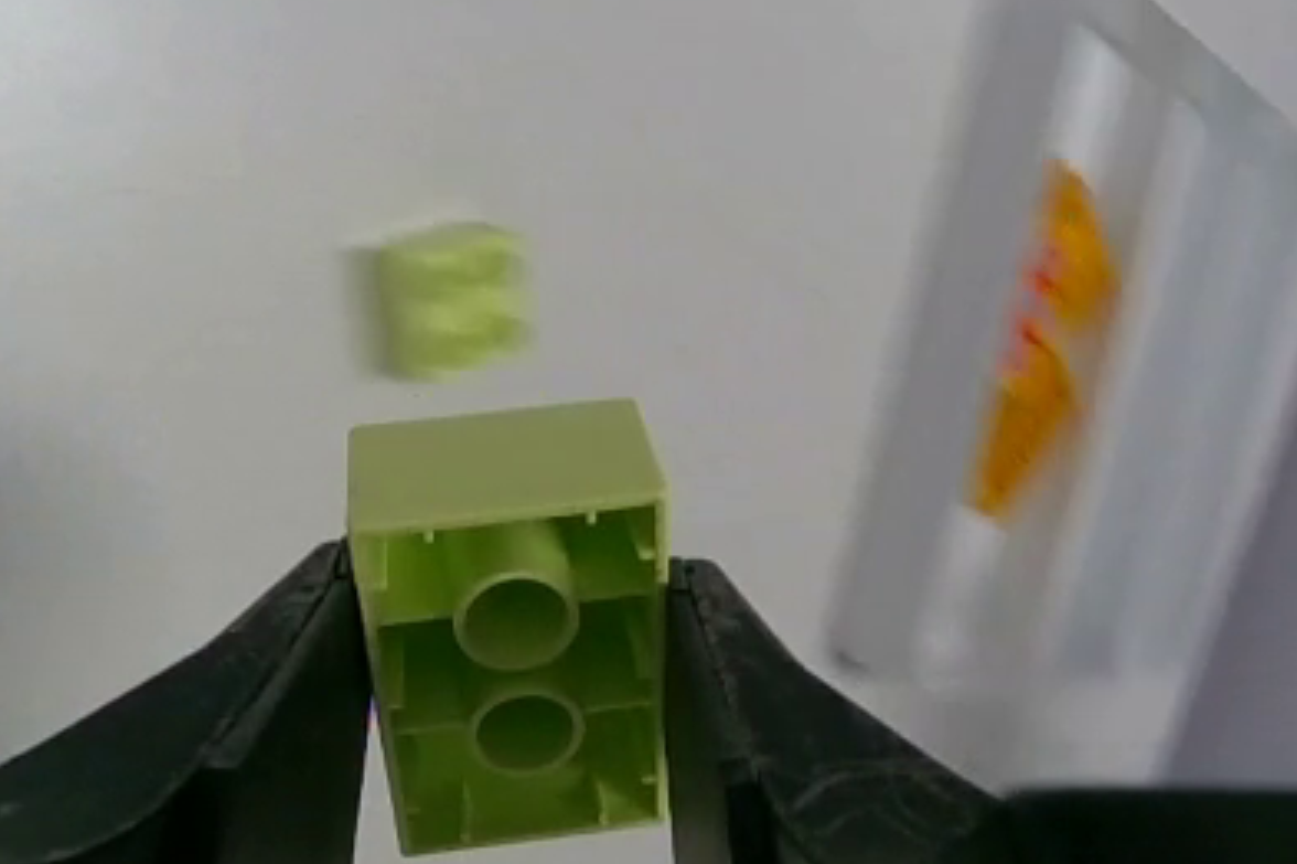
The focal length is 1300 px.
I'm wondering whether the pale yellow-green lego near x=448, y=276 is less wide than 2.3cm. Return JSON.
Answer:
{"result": false}
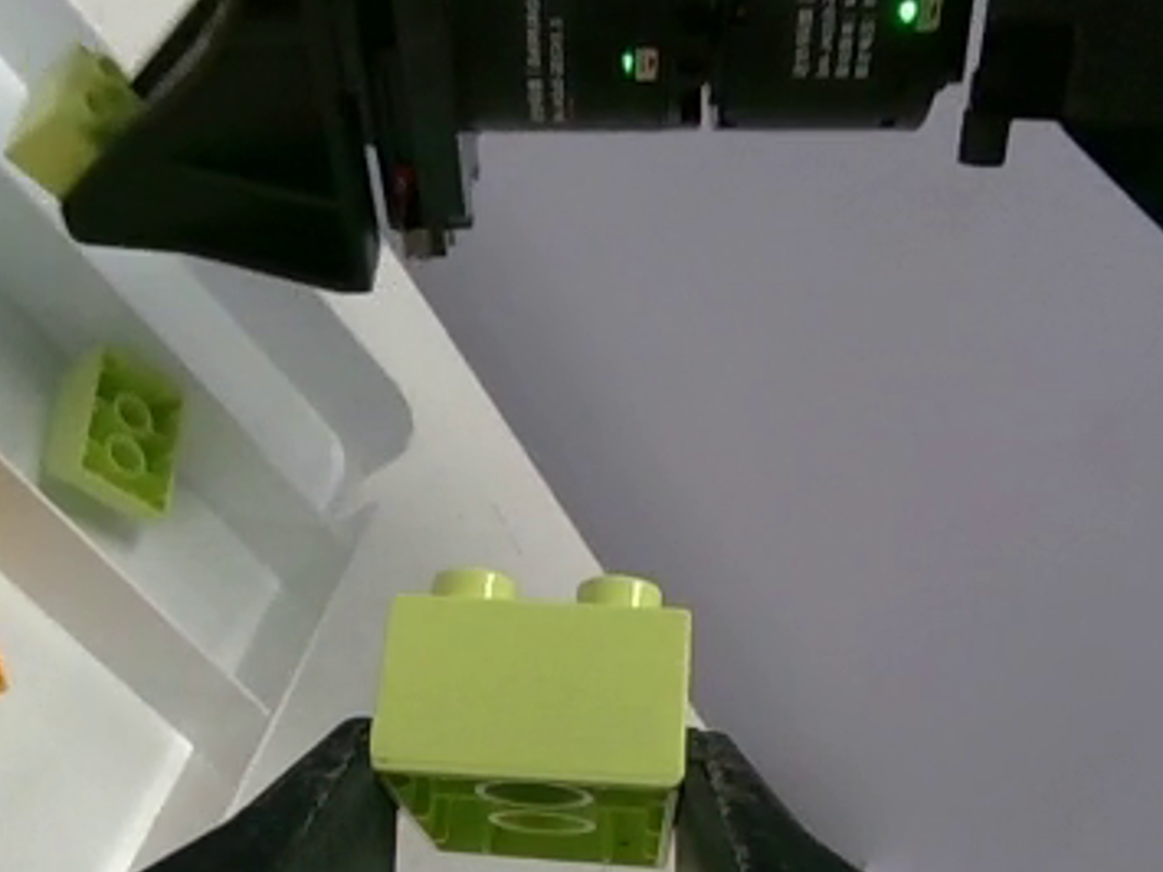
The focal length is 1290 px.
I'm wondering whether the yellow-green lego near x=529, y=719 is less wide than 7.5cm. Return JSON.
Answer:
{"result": true}
